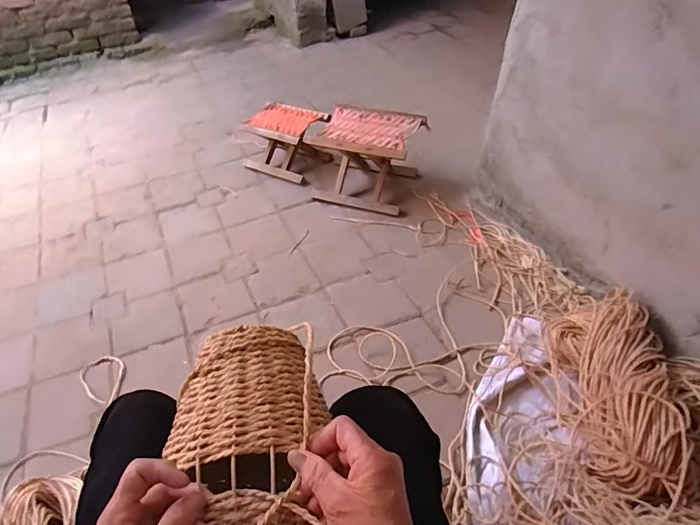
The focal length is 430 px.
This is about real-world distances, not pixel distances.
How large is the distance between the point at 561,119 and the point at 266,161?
1.014 m

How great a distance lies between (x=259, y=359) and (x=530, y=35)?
3.813 feet

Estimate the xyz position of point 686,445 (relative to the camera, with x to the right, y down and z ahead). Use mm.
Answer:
(579, 322, 799)

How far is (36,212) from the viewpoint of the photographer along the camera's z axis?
1544mm

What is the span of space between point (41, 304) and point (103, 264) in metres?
0.224

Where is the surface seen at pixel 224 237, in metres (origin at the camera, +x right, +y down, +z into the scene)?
(-0.432, -0.084, 1.456)

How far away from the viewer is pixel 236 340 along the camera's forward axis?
0.430m

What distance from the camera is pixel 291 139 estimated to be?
1.584m

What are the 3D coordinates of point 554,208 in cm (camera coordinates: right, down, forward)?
(56.5, -14.7, 131.6)

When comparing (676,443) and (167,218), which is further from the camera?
(167,218)

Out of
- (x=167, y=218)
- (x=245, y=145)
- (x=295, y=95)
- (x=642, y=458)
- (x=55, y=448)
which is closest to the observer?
(x=642, y=458)

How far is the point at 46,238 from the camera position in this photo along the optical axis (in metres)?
1.454

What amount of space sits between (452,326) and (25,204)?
1.622 m

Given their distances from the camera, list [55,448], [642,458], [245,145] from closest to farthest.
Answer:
[642,458] < [55,448] < [245,145]

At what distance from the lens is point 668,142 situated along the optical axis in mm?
987

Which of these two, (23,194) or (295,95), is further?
(295,95)

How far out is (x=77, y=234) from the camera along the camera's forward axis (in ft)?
4.825

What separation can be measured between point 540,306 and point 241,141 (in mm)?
1364

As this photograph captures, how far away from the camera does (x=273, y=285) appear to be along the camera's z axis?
128.6cm

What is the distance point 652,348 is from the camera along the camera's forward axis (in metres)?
1.060

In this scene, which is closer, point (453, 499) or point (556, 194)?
point (453, 499)

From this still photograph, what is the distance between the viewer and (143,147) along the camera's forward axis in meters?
1.891

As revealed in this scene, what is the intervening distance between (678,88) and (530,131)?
0.390 meters
